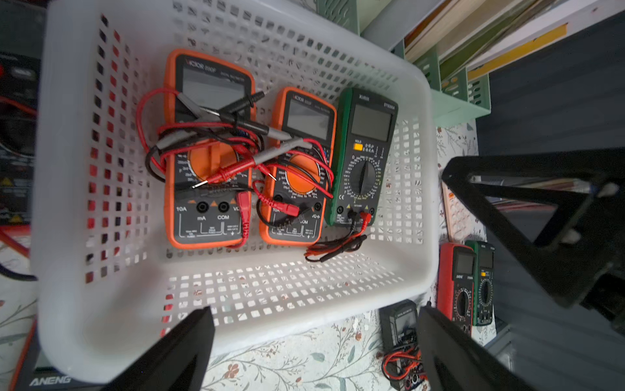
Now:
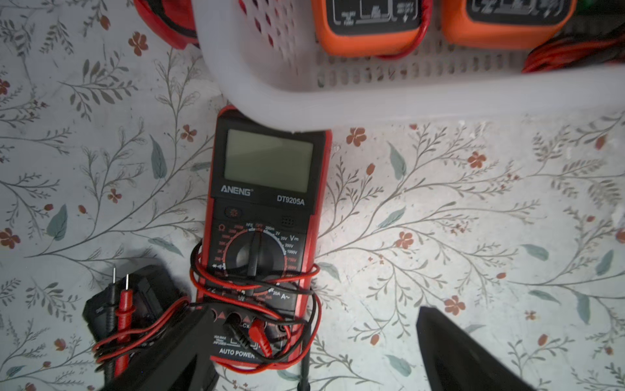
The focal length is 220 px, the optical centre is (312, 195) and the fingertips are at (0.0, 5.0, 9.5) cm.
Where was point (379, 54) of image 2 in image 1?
[215, 248]
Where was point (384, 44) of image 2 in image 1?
[217, 245]
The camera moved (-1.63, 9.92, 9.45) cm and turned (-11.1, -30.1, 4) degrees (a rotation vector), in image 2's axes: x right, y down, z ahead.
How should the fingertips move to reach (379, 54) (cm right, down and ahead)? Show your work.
Same point in image 1: (215, 248)
Lens distortion: small, but non-square pixels can throw off triangulation
Depth ≈ 15.4 cm
Right of the camera ≈ 4.7 cm
Down from the camera ≈ -9.2 cm
Offset = (right, down, depth) - fingertips = (4.7, -9.2, 15.4) - (0.0, 5.0, 9.5) = (4.7, -14.2, 5.9) cm
Between the fingers? no
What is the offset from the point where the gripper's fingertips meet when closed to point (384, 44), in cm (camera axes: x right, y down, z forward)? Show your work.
Same point in image 1: (217, 245)
Lens distortion: small, but non-square pixels can throw off triangulation
Depth ≈ 14.7 cm
Right of the camera ≈ 4.8 cm
Down from the camera ≈ -9.4 cm
Offset = (right, down, depth) - fingertips = (4.8, -9.4, 14.7) - (0.0, 5.0, 9.5) = (4.8, -14.4, 5.2) cm
Between the fingers? no
